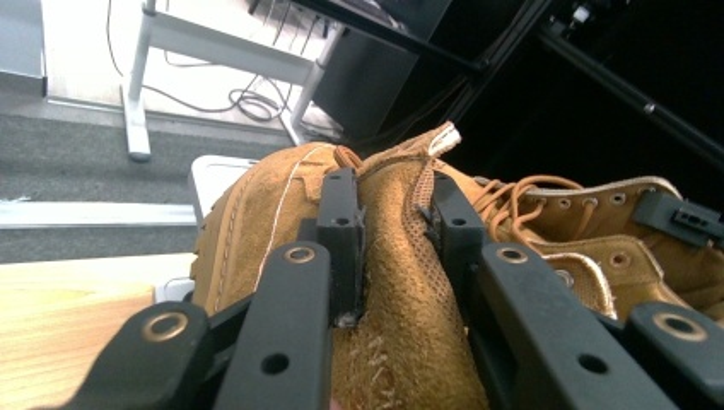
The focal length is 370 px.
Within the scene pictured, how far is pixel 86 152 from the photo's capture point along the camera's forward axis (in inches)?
48.51

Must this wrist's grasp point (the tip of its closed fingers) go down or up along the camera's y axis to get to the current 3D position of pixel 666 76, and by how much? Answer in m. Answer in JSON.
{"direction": "up", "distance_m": 0.367}

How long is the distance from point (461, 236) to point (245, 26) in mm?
2755

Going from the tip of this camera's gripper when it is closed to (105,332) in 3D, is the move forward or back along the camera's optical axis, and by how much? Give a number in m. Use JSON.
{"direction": "forward", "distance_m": 0.218}

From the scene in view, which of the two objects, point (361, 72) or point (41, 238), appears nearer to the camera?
point (41, 238)

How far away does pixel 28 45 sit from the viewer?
1.187 metres

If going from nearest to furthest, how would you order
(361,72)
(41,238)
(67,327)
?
(67,327) → (41,238) → (361,72)

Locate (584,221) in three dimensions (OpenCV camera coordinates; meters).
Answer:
(0.153, 0.011, 0.253)

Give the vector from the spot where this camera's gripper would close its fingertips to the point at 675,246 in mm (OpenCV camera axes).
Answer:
(193, 31, 124)

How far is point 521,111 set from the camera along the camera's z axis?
4.557 feet

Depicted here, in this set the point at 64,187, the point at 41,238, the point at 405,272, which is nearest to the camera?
the point at 405,272

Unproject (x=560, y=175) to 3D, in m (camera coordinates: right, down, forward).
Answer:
(0.705, -0.106, 1.305)

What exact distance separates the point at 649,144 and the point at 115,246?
1.597 m

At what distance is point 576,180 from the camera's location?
49.88 inches

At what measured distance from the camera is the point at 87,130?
4.256 feet

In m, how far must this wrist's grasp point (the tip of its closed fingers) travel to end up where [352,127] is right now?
1.881

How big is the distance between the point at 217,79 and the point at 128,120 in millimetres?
704

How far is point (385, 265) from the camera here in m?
0.085

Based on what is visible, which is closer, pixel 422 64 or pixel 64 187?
pixel 64 187

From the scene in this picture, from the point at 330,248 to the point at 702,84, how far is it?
136.1 centimetres

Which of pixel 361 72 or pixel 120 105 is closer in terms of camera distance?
pixel 120 105

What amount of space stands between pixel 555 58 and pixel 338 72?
104.5 cm

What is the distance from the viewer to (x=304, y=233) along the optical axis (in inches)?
3.56

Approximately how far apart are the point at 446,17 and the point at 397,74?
334mm

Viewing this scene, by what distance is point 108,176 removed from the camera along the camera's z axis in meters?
1.210

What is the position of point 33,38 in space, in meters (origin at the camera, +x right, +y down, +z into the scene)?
(-1.050, -0.533, 1.179)

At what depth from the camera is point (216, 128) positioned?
168.2 cm
